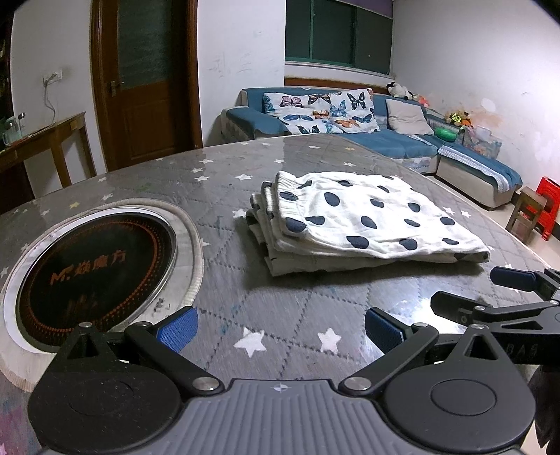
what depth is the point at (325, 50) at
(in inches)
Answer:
98.2 inches
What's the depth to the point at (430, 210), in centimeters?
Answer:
30.2 centimeters
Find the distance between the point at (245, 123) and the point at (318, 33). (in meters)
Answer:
2.140 meters
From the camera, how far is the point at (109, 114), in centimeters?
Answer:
158.4 centimeters
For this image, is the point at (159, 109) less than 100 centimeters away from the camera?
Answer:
No
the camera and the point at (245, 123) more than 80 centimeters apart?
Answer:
Yes
